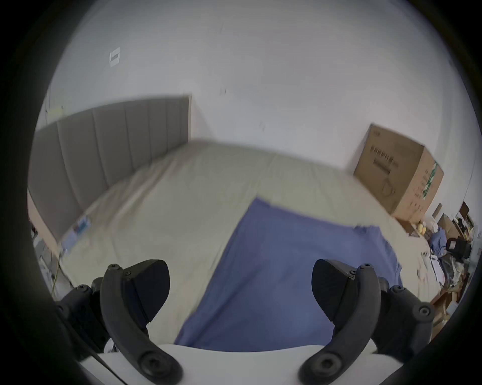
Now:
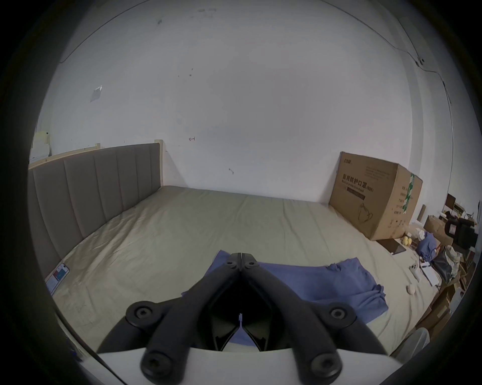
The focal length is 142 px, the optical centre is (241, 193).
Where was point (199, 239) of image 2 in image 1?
[233, 186]
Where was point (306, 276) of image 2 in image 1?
[335, 231]
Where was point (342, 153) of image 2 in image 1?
[372, 125]
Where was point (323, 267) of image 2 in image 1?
[349, 228]
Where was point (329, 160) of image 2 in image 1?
[360, 130]
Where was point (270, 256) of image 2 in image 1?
[303, 208]
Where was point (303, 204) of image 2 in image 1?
[330, 169]
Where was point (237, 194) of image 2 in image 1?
[266, 150]
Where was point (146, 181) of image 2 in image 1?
[175, 134]
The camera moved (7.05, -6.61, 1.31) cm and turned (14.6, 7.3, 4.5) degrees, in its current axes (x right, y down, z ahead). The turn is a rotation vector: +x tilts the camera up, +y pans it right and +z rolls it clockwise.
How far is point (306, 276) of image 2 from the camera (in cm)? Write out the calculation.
Match in image 1: (335, 231)
Lens distortion: too large to triangulate
Estimated depth ≈ 40.1 cm
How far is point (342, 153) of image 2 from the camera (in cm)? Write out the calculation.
Match in image 1: (372, 125)
Lens distortion: too large to triangulate
Estimated depth ≈ 100.9 cm
